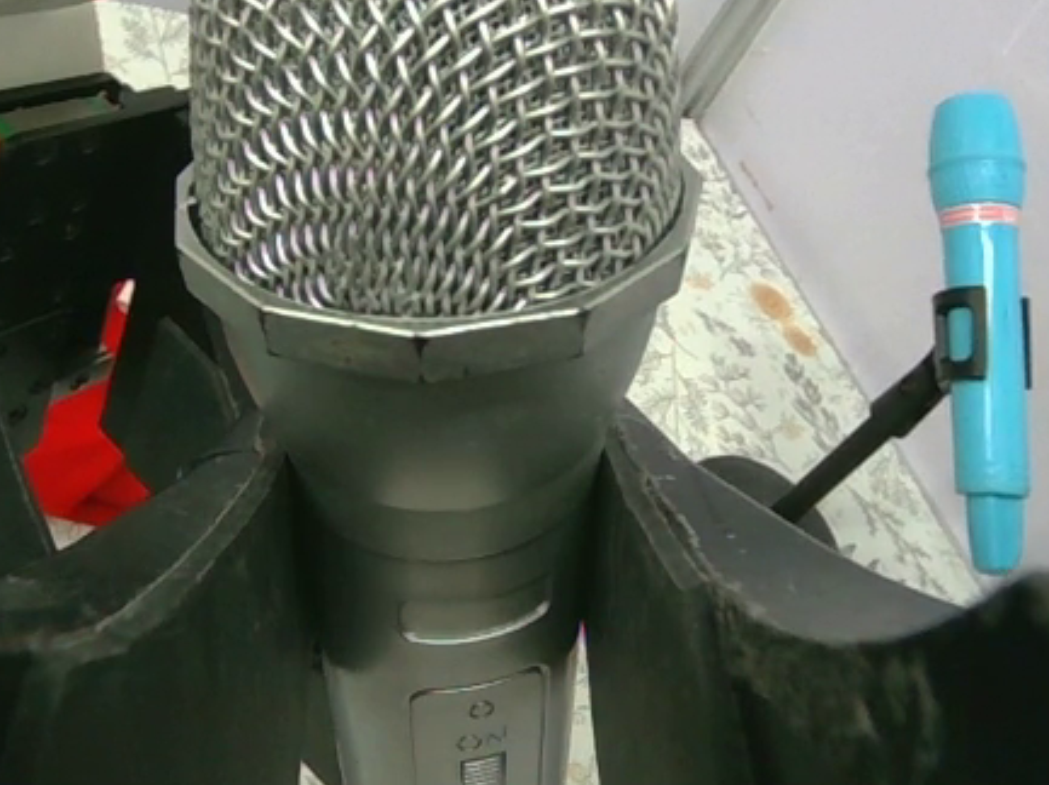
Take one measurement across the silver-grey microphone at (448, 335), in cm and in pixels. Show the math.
Real size ≈ 3.9 cm
Edges: (228, 335), (648, 335)
Size in the image = 648 - 228 = 420 px
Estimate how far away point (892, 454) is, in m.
0.76
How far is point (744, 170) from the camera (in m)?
0.96
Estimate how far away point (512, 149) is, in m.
0.09
